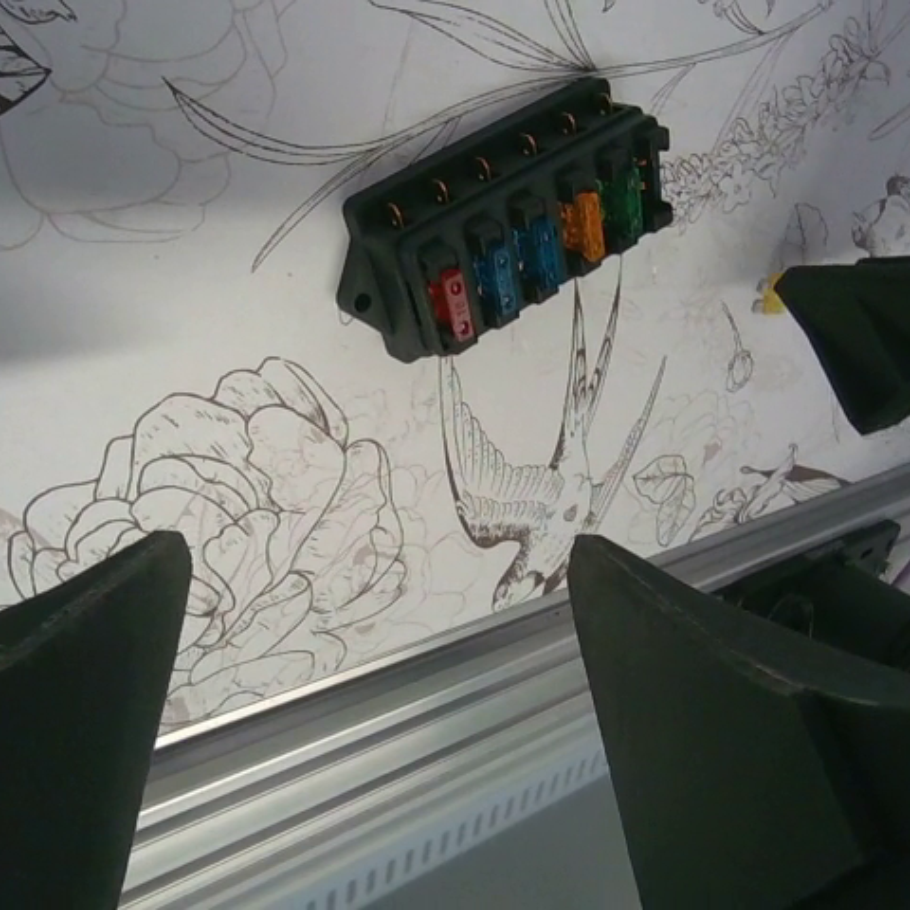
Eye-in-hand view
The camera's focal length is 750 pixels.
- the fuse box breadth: 5.0 centimetres
